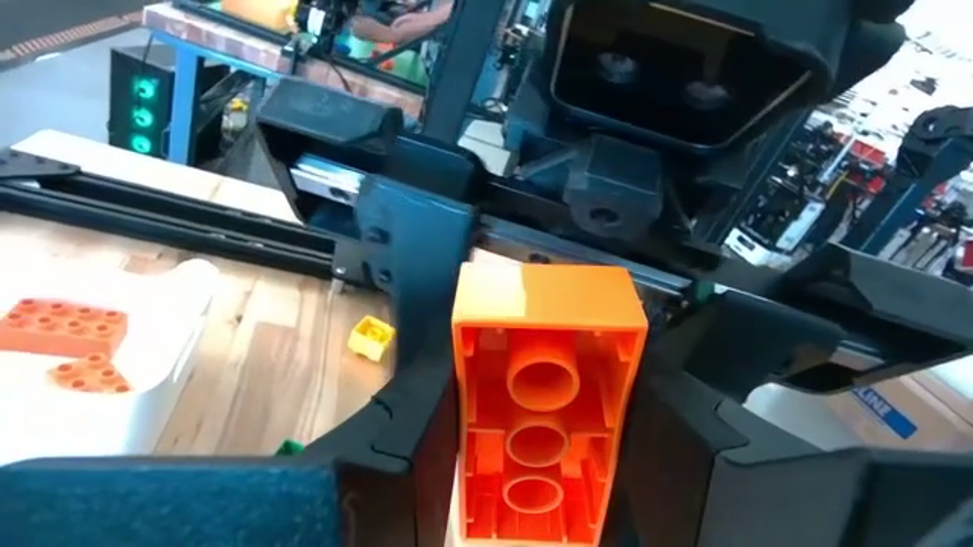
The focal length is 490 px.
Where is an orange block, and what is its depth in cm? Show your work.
Position in the image: (52, 327)
Edges: (61, 354), (65, 301)
Apparent size = √((65 − 61)² + (354 − 301)²) = 53 px
True size ≈ 3.8 cm
Depth = focal length × true size ÷ apparent size = 490 × 3.8 ÷ 53 = 35.1 cm
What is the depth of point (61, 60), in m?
2.672
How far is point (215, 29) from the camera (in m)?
1.264
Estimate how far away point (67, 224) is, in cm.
44.8
